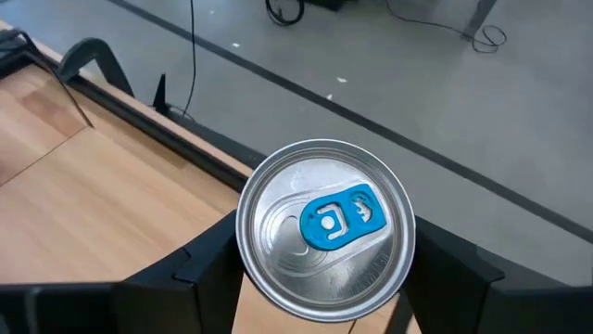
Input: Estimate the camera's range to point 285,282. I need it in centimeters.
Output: 8.2 cm
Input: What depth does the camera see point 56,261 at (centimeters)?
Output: 29.8 cm
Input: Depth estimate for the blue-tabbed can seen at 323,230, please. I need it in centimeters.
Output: 8.6 cm
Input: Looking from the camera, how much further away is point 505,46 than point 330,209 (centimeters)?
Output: 222.6 cm
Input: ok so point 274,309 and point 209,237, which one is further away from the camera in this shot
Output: point 274,309
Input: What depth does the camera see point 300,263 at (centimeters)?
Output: 8.4 cm
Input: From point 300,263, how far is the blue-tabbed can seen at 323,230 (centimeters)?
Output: 1.1 cm
